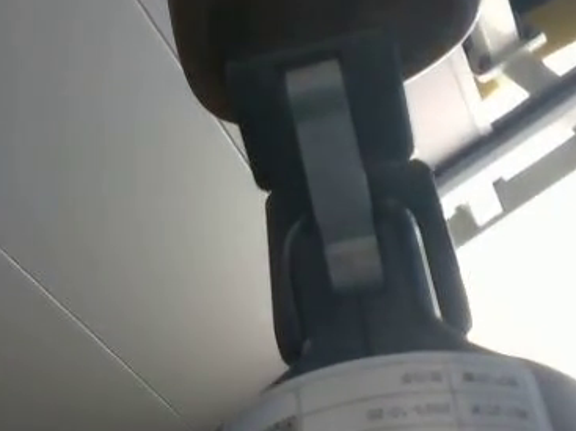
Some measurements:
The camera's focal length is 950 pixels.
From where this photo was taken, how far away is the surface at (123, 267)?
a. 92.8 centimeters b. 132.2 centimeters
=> b
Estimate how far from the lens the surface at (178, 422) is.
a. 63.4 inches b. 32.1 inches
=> a
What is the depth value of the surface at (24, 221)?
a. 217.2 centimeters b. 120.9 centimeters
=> b
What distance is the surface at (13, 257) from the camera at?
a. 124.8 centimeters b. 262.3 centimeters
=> a
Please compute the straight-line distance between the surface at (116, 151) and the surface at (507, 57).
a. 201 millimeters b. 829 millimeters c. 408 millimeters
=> b
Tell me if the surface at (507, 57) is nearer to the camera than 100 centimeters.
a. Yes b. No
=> b
